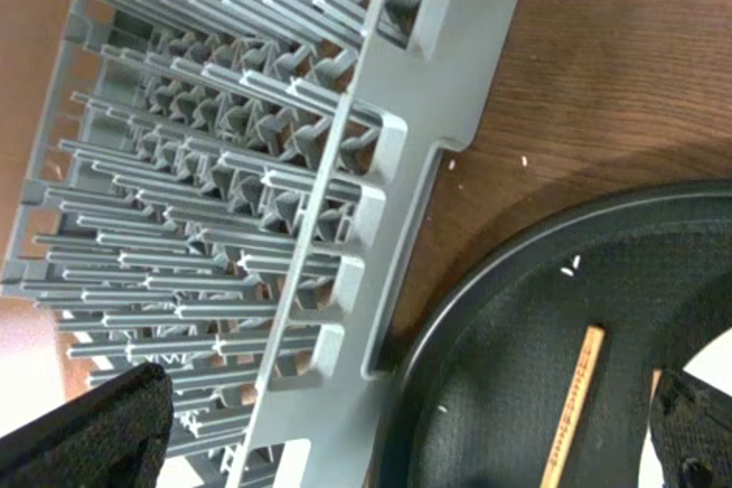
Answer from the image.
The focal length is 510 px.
For the fingertips to be even with the round black tray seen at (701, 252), the arm must advance 5 in.
To center on the round black tray, the arm must translate right.
